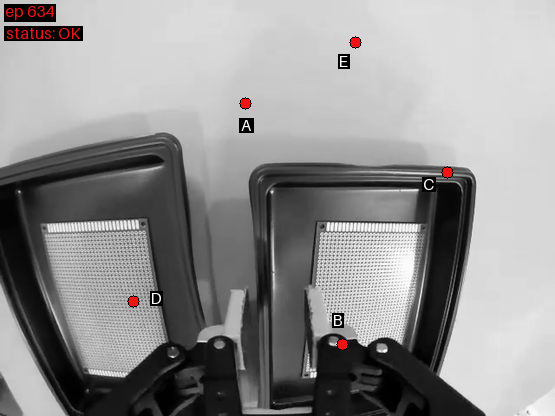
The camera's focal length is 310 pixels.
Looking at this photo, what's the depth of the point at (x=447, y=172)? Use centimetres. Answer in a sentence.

The distance between the lens and the point at (x=447, y=172) is 16.3 cm.

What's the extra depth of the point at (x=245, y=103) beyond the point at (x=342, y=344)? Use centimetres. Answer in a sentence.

The depth gap between the point at (x=342, y=344) and the farther point at (x=245, y=103) is 7.0 cm.

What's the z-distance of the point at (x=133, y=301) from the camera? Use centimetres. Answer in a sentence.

In camera coordinates, the point at (x=133, y=301) has a depth of 17.9 cm.

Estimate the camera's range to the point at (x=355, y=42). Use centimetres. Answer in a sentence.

The picture puts the point at (x=355, y=42) at a depth of 17.0 cm.

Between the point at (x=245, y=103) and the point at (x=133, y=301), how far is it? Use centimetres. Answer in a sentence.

The estimated distance from the point at (x=245, y=103) to the point at (x=133, y=301) is 14.0 cm.

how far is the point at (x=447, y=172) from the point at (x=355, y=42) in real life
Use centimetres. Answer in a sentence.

The vector from the point at (x=355, y=42) to the point at (x=447, y=172) has a length of 9.7 cm.

